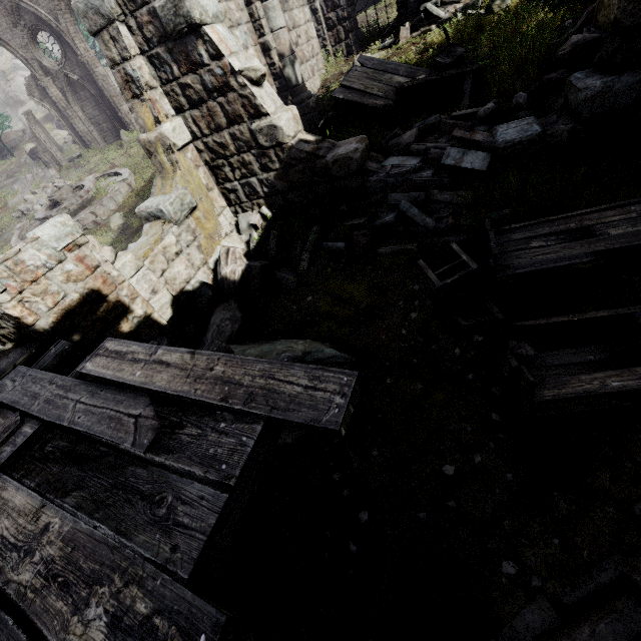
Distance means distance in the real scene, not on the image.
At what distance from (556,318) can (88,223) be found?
648 inches

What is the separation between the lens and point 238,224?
24.8 feet

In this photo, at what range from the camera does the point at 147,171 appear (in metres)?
15.0

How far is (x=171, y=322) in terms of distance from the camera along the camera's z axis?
231 inches

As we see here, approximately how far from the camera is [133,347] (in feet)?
8.96

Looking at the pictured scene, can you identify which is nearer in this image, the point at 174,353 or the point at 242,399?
the point at 242,399

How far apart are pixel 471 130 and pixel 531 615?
6.66 m

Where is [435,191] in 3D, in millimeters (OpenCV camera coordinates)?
(1891, -2122, 5285)

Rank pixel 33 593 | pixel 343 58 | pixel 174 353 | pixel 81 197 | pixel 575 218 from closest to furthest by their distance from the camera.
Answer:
pixel 33 593 < pixel 174 353 < pixel 575 218 < pixel 343 58 < pixel 81 197

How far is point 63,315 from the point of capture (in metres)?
4.04

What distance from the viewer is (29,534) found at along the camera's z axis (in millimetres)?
1827

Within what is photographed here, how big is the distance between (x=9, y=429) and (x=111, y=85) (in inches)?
1107

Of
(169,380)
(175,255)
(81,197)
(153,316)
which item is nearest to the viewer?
(169,380)

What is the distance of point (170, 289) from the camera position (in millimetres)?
5883

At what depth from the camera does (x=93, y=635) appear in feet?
4.41

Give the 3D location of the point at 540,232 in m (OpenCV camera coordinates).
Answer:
(2.89, -1.15, 4.22)

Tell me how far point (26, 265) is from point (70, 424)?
2464 mm

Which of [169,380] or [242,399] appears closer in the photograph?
[242,399]

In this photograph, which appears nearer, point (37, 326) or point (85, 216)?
point (37, 326)

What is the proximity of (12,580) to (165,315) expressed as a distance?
4271 mm

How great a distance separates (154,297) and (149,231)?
1519mm

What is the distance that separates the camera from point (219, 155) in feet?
21.5

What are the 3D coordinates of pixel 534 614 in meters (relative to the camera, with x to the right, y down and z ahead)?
(1.72, 2.36, 2.57)
